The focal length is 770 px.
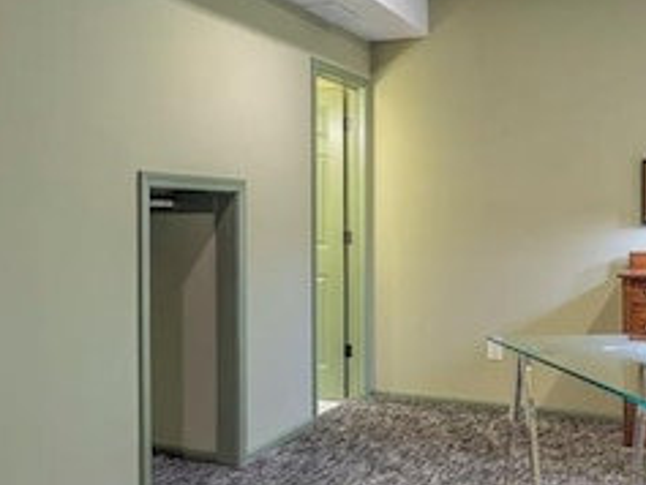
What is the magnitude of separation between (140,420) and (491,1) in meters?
3.34

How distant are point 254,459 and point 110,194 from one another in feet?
5.29

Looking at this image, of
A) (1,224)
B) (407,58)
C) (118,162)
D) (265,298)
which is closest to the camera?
(1,224)

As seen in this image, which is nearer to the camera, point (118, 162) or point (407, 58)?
point (118, 162)

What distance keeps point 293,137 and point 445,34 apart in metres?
1.43

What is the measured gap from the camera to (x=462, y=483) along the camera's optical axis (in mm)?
3491

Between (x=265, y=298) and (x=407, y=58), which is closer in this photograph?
(x=265, y=298)

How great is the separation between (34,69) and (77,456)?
137 cm

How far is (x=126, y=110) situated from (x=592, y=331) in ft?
9.87

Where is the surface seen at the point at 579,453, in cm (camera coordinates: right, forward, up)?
(132, 396, -108)

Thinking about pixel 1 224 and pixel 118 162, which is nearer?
pixel 1 224

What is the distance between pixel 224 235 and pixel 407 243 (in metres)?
1.71

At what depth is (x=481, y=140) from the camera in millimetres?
4884

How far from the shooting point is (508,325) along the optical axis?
15.8ft

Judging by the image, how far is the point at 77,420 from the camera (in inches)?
110

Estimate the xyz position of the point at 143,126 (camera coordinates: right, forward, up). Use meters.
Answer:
(-0.72, 3.10, 0.47)

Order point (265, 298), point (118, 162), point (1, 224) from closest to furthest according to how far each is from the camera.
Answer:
point (1, 224), point (118, 162), point (265, 298)

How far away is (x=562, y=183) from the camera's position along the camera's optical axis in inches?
184

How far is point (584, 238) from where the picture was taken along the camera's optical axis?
15.2ft

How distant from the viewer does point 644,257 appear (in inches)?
172

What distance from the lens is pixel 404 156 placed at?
5091 mm

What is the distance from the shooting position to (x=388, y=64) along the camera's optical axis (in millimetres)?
5102

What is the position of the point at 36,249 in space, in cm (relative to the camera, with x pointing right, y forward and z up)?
(-97, 261, -2)
